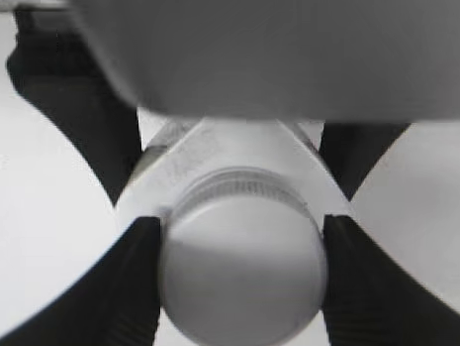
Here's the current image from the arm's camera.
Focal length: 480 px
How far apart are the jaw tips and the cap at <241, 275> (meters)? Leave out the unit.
0.015

